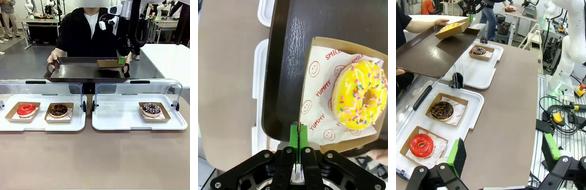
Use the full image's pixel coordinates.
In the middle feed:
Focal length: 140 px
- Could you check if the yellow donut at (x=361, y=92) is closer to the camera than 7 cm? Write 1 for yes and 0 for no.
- 0
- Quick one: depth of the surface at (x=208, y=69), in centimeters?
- It's roughly 44.0 cm from the lens.
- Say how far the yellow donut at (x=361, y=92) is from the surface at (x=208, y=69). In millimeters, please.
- Approximately 483 mm.
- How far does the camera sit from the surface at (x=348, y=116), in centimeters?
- It's roughly 15.2 cm from the lens.
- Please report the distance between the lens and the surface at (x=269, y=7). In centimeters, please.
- 36.9 cm, roughly.
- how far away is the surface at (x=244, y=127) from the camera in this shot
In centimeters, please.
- 48.8 cm, roughly.
